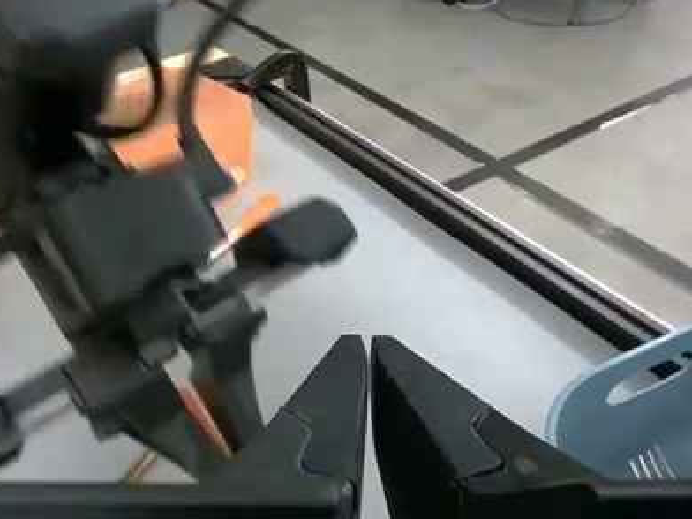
[INFO] distant one of pixel (x=424, y=83), pixel (x=435, y=4): pixel (x=435, y=4)
[INFO] pixel (x=315, y=75) or pixel (x=382, y=415) nearer camera: pixel (x=382, y=415)
[INFO] pixel (x=569, y=45) distance to camera: 2.73 metres
[INFO] pixel (x=539, y=87) distance to camera: 2.43 metres
